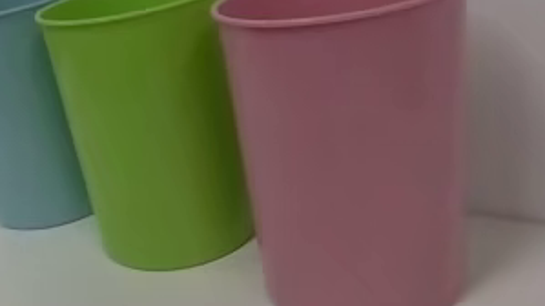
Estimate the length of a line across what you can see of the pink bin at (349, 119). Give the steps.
True size ~ 14.1 cm
Opposite edges: (243, 147), (462, 147)
Size in the image = 462 - 243 = 219 px
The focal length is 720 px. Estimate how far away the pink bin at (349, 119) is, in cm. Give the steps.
Depth = focal length * true size / size in the image = 720 * 14.1 / 219 = 46.4 cm
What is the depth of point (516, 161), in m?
0.569
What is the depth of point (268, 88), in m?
0.437
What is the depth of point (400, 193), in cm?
44.4
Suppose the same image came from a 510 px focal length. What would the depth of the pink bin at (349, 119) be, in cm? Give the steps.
Depth = focal length * true size / size in the image = 510 * 14.1 / 219 = 32.8 cm
